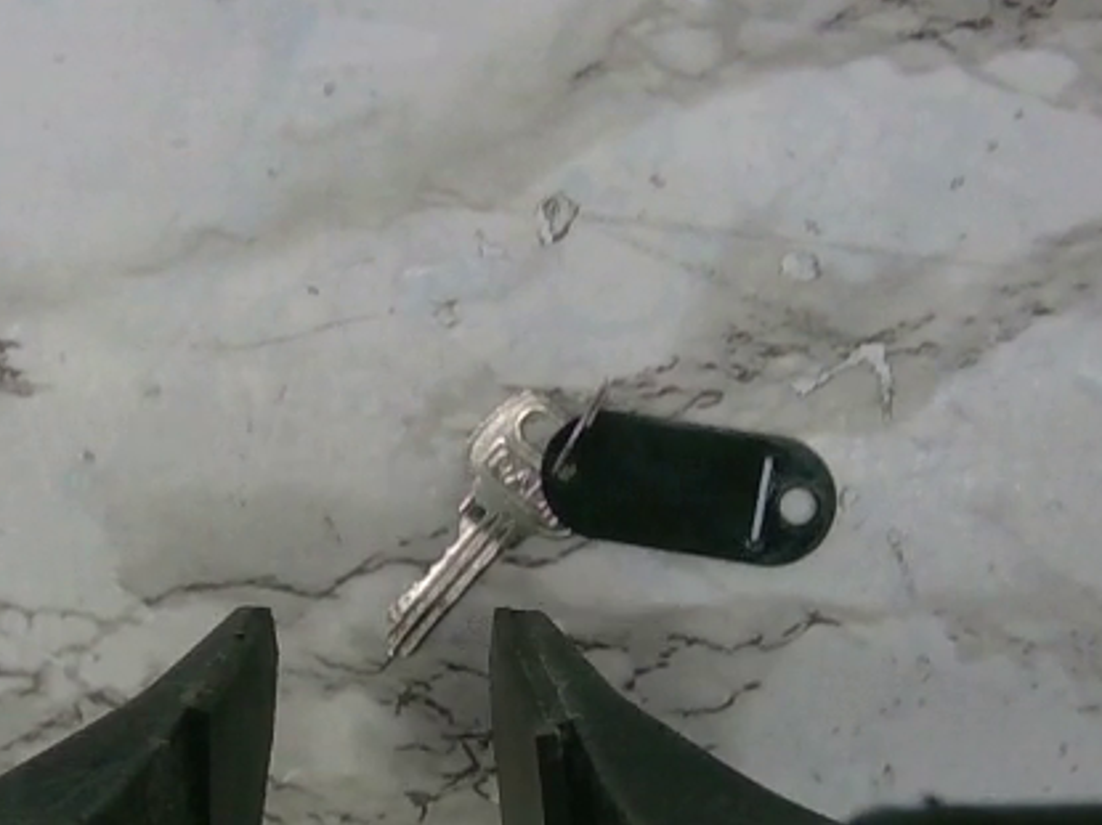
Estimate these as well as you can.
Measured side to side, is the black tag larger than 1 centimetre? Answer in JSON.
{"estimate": true}
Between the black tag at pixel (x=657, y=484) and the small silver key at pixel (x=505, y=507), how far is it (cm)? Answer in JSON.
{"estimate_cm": 2.6}
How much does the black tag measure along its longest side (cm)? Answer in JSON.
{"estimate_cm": 4.9}
